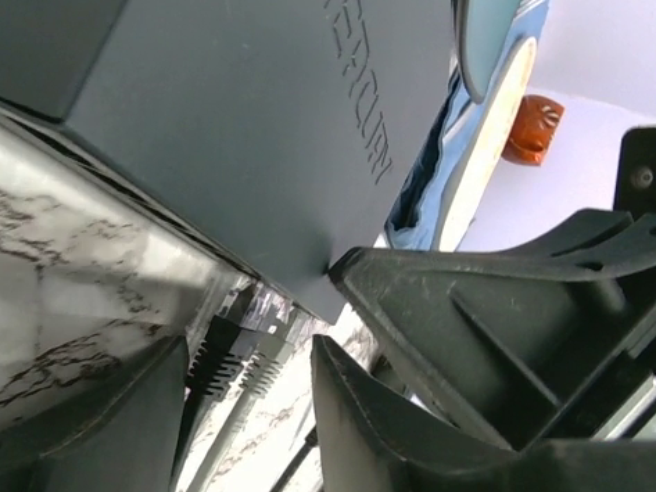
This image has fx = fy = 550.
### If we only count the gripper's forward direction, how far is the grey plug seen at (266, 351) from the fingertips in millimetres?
12 millimetres

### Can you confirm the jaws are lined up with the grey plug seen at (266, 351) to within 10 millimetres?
no

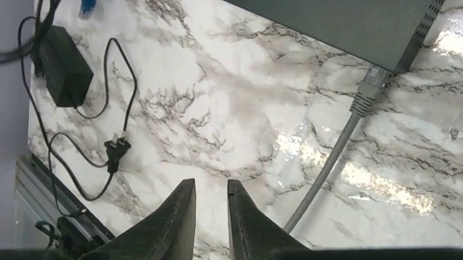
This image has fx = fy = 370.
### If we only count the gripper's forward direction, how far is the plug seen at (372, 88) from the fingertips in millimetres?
88 millimetres

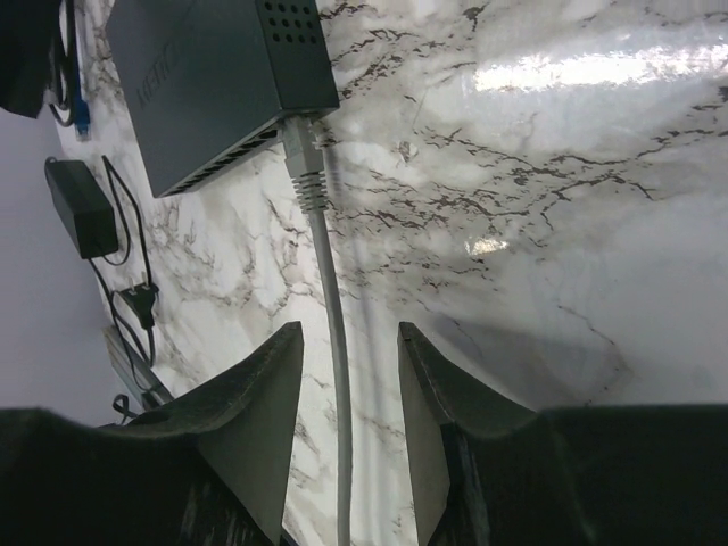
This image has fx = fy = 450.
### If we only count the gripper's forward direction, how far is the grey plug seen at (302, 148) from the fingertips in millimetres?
54 millimetres

